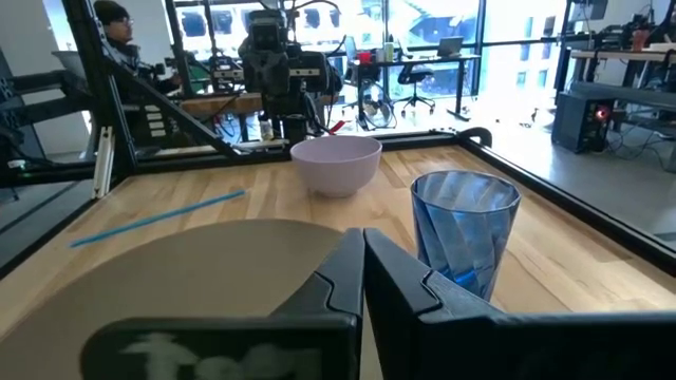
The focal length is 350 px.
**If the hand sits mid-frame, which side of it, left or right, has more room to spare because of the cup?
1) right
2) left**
2

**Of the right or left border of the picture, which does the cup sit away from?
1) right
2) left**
2

